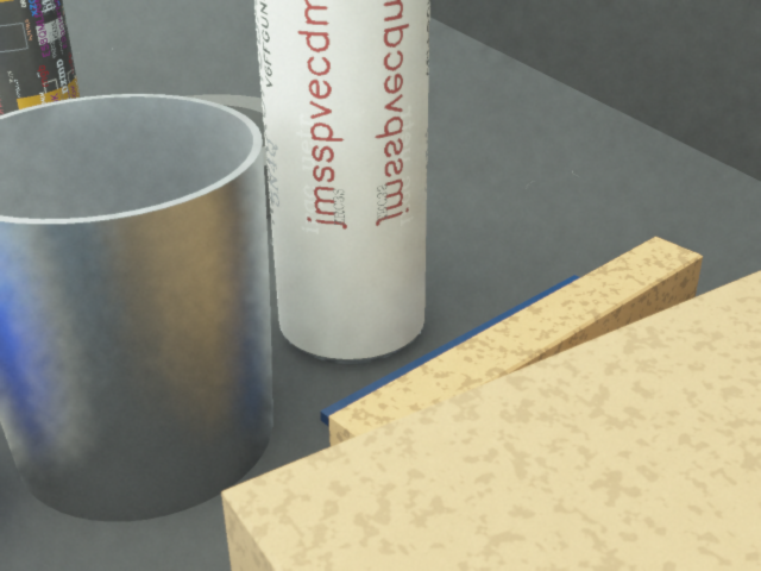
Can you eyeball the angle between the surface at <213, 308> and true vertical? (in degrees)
2
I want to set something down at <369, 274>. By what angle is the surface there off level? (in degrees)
90
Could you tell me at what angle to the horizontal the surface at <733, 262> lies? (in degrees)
0
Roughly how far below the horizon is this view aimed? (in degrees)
31
